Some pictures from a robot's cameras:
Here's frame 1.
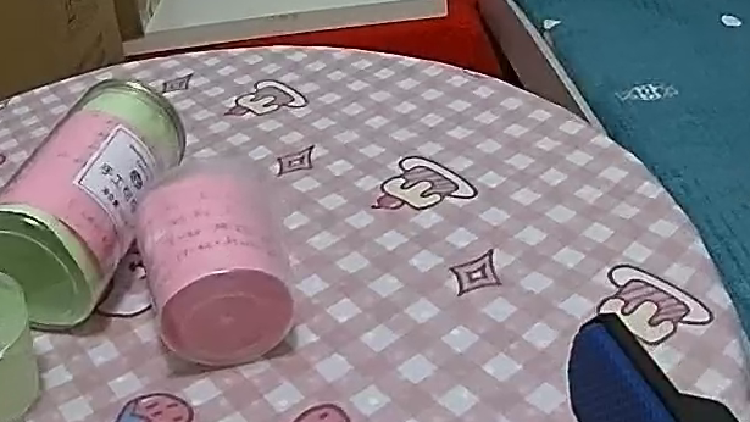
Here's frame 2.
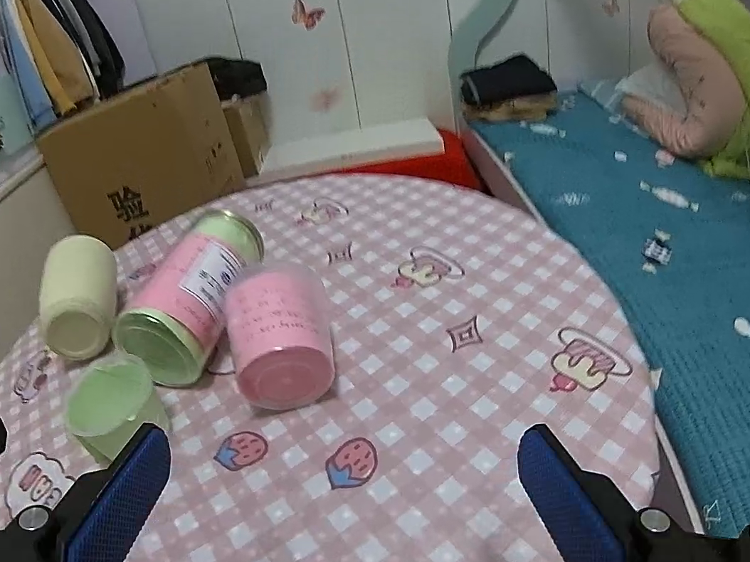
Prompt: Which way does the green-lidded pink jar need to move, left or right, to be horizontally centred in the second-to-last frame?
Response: right

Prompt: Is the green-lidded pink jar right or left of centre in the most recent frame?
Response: left

